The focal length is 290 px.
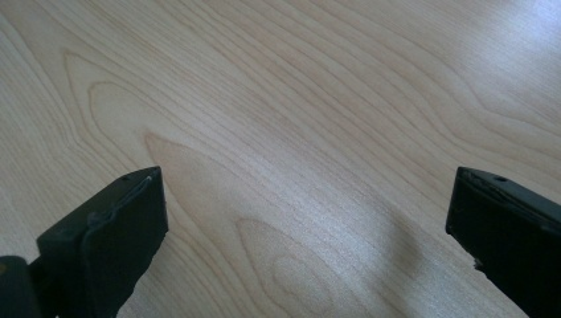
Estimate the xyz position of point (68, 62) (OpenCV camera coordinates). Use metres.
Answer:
(-0.108, -0.049, 0.145)

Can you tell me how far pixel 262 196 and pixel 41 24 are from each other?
157mm

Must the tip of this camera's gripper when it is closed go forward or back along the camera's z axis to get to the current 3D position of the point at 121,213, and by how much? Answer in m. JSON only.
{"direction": "back", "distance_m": 0.046}

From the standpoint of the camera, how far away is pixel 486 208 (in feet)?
0.240

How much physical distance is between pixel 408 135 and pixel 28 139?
170 mm

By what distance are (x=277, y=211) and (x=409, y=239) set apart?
5.3 centimetres

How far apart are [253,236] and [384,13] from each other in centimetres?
14.6

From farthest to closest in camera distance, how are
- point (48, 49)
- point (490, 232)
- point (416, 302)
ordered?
1. point (48, 49)
2. point (416, 302)
3. point (490, 232)

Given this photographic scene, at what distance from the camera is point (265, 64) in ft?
0.487

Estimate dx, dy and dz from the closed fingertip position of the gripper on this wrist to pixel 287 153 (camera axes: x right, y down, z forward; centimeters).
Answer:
(-0.5, -0.9, 1.4)

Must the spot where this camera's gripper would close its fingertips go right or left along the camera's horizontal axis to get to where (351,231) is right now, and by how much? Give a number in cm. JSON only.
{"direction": "right", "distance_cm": 1.9}

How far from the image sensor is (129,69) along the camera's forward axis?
14.5 cm

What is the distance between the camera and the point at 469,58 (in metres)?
0.153

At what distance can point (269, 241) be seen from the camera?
4.35 inches

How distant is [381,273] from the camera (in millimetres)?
106

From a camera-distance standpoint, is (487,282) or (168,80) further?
(168,80)

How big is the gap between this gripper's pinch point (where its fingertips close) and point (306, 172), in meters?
0.011

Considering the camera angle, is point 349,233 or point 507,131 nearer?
point 349,233

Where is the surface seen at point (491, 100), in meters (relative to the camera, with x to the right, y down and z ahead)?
(0.105, -0.029, 0.142)

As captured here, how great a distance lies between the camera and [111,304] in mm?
63

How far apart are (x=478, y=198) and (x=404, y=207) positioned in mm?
44

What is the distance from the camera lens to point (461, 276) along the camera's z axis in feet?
0.350

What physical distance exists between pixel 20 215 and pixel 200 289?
78 mm

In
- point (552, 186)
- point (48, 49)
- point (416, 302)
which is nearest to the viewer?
point (416, 302)

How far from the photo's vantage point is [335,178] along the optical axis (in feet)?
0.401

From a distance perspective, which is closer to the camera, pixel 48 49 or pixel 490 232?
pixel 490 232

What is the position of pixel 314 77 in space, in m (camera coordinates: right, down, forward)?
(0.017, -0.041, 0.145)
